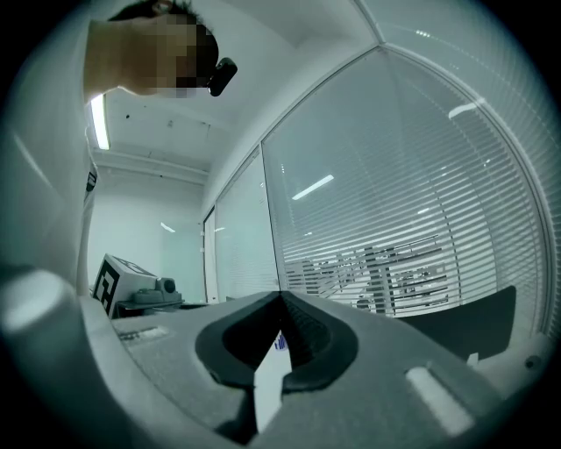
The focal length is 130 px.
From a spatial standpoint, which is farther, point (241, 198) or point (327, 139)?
point (241, 198)

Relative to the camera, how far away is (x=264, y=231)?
2.854ft

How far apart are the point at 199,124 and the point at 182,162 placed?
879 mm

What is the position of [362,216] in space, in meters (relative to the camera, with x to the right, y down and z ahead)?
(0.309, -0.030, 0.460)

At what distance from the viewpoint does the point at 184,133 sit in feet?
5.337

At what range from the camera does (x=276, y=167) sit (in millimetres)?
864

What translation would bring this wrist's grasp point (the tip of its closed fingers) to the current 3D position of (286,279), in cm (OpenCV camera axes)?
(3.2, 25.2, 59.1)

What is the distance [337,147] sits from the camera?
0.552m

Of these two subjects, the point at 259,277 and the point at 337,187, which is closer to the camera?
the point at 337,187

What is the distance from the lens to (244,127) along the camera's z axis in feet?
4.417

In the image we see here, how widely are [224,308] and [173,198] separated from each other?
286.9cm

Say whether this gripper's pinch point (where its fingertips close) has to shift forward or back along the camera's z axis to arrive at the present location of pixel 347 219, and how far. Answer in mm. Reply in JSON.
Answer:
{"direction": "forward", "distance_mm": 396}

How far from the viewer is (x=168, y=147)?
173.2 centimetres

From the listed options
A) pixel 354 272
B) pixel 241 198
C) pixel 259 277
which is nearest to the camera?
pixel 354 272

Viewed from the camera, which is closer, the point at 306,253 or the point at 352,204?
the point at 352,204

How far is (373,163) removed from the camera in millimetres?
431

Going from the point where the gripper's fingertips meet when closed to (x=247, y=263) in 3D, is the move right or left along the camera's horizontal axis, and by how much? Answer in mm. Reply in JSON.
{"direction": "left", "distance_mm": 253}

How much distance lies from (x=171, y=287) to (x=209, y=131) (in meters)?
2.479

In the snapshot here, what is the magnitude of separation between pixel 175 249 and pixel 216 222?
3.520 feet

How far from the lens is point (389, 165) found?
0.386 metres

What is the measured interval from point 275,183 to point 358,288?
0.735 m

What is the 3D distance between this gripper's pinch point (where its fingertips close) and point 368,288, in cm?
47.6

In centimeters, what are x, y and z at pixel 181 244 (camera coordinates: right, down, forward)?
(-173.0, 35.2, 197.2)

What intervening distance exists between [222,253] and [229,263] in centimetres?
23.1

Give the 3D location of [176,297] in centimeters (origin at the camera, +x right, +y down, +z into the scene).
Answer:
(-13.5, 9.5, 13.1)

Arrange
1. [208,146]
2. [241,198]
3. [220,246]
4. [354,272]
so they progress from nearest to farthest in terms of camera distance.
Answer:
[354,272], [241,198], [220,246], [208,146]

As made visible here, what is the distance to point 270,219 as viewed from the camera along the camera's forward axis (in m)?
0.827
